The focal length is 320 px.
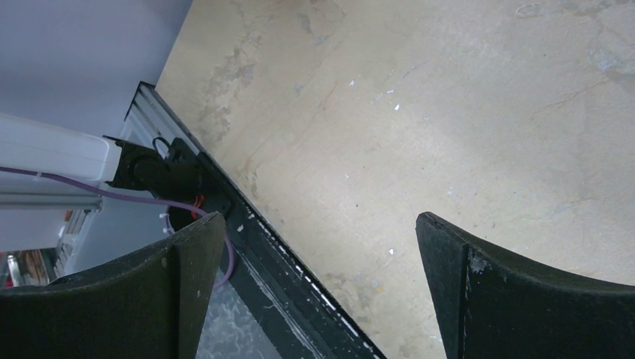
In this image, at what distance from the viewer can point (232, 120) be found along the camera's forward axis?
525 millimetres

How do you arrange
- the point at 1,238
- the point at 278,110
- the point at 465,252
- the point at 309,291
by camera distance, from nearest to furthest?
the point at 465,252, the point at 309,291, the point at 278,110, the point at 1,238

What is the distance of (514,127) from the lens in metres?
0.306

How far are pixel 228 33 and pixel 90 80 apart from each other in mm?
302

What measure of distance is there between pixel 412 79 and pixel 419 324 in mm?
269

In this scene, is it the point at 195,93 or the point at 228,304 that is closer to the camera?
the point at 228,304

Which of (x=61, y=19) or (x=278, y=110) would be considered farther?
(x=61, y=19)

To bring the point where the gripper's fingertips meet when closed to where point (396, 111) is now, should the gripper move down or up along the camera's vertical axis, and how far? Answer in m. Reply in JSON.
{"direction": "up", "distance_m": 0.099}

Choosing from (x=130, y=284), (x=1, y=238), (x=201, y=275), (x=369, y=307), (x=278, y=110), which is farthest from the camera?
(x=1, y=238)

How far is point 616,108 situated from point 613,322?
30.4 centimetres

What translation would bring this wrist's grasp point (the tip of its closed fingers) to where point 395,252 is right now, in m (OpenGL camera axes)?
(0.082, -0.061, -0.214)

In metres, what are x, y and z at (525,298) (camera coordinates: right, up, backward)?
(0.044, -0.025, -0.070)

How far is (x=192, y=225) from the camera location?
4.92 inches

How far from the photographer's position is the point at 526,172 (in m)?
0.298

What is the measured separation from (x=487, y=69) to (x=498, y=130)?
0.210ft

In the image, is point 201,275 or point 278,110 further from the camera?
point 278,110

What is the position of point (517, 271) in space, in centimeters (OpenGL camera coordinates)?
(4.7, -2.1, -7.8)

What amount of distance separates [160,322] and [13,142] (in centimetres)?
37.9

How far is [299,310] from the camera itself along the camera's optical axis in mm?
426

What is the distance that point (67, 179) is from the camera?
14.95 inches

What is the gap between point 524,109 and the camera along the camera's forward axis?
302 millimetres

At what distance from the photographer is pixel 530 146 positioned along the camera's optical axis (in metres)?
0.298

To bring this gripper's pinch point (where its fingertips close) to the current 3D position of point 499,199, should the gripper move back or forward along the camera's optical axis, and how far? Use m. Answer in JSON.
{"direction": "forward", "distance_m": 0.160}

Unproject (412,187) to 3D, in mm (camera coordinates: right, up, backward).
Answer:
(98, -4, -357)

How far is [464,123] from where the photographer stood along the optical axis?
331 mm

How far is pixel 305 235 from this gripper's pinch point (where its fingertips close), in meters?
0.288

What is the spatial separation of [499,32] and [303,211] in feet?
0.983
